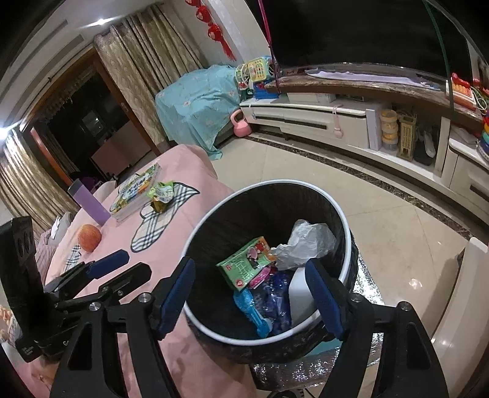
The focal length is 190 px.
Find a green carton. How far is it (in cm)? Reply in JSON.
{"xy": [246, 265], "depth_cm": 26.6}
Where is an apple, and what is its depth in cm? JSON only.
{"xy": [89, 237], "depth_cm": 43.5}
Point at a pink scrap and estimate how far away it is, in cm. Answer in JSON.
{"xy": [260, 277], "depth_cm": 26.0}
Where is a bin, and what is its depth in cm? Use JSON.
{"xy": [269, 260], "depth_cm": 27.5}
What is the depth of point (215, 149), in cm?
162.1
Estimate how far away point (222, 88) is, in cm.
140.9
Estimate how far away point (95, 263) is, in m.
0.155
